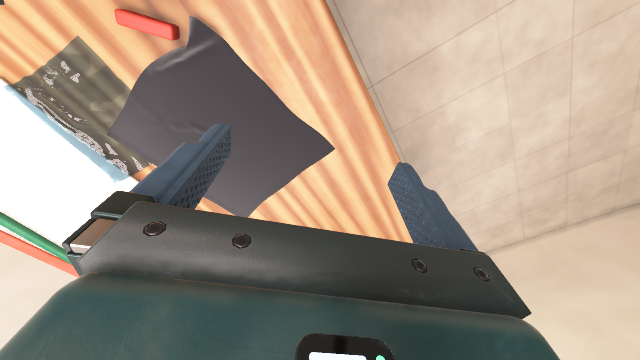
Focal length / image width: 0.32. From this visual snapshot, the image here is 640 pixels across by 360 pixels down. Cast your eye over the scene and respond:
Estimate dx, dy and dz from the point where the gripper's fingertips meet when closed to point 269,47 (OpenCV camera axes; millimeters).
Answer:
(-93, -236, 274)

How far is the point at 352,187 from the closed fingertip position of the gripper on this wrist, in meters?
0.48

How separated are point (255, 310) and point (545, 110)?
5.949ft

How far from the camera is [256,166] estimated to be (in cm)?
57.4

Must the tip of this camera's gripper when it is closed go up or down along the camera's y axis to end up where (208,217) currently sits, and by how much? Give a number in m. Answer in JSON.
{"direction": "down", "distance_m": 0.025}

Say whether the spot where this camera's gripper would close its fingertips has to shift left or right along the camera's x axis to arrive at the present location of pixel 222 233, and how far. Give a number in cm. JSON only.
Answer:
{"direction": "left", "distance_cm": 2.3}

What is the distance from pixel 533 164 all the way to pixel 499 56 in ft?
2.64

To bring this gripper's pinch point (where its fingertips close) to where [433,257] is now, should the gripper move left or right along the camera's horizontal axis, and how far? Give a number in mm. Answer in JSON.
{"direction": "right", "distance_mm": 38}

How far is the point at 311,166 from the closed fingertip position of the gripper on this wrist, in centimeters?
42.7

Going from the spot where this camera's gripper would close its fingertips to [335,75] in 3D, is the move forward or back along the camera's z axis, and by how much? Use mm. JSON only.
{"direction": "forward", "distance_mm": 303}

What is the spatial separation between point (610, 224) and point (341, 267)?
270.6 centimetres

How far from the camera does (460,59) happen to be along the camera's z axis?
1.11m

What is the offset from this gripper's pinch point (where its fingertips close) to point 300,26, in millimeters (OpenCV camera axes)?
(-33, -263, 255)

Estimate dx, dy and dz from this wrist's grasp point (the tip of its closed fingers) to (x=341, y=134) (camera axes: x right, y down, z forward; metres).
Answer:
(0.053, -0.092, 0.377)

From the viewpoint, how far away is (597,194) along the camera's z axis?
5.314 feet

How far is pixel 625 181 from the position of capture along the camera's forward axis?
1.56m

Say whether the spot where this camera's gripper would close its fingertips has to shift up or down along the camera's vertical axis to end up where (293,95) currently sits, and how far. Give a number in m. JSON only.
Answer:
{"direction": "up", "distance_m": 0.164}

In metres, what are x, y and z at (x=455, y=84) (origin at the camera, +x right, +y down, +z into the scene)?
(0.709, -0.499, 1.175)

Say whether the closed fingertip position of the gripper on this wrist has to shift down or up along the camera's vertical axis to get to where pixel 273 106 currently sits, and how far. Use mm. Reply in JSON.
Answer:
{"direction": "up", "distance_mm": 145}

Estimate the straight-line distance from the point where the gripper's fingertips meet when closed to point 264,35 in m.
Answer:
0.38
